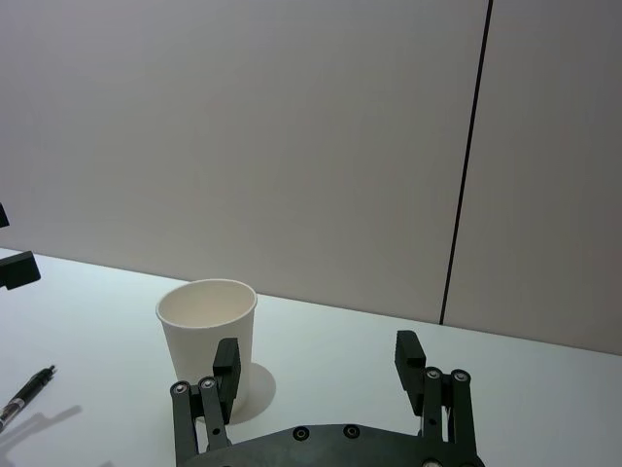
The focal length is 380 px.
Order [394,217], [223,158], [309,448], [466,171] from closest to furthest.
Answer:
[309,448] → [466,171] → [394,217] → [223,158]

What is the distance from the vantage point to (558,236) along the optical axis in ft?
1.395

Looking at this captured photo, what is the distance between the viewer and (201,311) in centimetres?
37.8

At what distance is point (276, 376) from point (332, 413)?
3.00 inches

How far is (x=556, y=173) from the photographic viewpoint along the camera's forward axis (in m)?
0.404

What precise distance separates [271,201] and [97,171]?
0.288 m

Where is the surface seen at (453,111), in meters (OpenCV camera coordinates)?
(0.158, -0.134, 0.416)

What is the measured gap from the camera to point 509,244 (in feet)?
1.459

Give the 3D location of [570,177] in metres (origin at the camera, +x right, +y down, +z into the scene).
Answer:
(0.277, -0.060, 0.401)

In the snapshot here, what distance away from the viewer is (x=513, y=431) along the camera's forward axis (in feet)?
1.141

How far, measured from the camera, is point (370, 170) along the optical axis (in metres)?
0.466

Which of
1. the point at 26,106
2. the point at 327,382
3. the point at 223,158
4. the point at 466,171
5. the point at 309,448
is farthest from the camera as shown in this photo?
the point at 26,106

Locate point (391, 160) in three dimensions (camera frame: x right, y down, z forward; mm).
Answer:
(98, -88, 454)

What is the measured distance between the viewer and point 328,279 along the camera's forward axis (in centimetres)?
53.5

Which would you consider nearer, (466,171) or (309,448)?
(309,448)

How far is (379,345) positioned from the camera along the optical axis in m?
0.460

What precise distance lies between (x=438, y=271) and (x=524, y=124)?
194mm

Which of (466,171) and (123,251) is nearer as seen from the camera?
(466,171)

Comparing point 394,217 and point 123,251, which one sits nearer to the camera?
point 394,217

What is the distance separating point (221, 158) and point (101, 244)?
28.3cm

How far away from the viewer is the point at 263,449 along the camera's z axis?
10.2cm

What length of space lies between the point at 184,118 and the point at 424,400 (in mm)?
484

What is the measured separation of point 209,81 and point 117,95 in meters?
0.148
